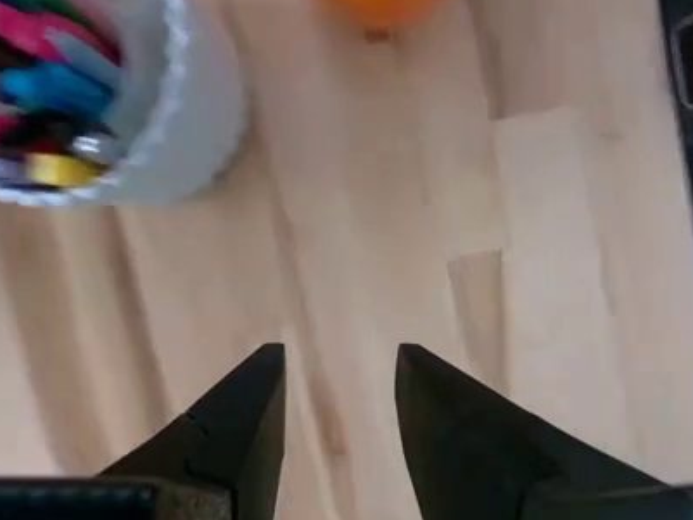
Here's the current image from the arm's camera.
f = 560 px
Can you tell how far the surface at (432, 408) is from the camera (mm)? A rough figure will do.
85
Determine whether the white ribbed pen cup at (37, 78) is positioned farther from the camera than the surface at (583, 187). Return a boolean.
False
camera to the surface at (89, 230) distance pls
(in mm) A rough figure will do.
324
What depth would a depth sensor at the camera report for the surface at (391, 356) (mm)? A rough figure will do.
328
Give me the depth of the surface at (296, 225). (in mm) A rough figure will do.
321
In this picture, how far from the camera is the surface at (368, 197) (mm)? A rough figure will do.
319
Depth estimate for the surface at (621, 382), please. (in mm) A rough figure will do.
329
